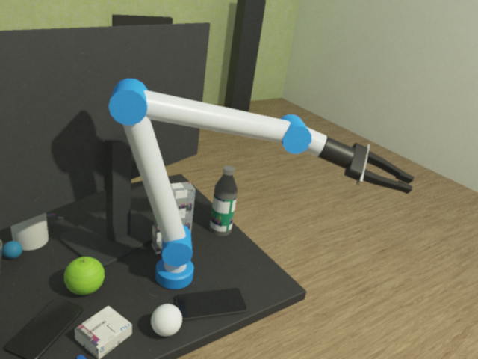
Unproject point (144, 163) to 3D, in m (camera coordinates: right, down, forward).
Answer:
(-0.181, -0.031, 0.800)

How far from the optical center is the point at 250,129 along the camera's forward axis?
2.825 ft

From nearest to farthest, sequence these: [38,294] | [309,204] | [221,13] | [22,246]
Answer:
[38,294] < [22,246] < [309,204] < [221,13]

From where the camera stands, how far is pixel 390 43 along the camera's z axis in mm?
3515

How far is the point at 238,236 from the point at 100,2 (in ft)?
8.60

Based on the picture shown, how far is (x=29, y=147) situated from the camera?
31.16 inches

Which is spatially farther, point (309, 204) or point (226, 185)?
point (309, 204)

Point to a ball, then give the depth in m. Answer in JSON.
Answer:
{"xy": [12, 249], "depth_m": 0.938}

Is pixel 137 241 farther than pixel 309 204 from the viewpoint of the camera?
No

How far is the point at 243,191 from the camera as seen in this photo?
8.848 feet

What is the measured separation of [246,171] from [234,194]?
185.1 centimetres

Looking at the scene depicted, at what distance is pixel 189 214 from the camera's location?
3.379 feet

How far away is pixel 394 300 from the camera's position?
1978mm

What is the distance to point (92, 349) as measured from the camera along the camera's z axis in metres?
0.76

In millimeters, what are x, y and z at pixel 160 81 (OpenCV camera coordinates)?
(-187, -233, 1001)

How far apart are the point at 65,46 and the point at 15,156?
0.22 m

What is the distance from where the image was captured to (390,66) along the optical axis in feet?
11.65

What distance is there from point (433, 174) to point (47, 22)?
3120 millimetres
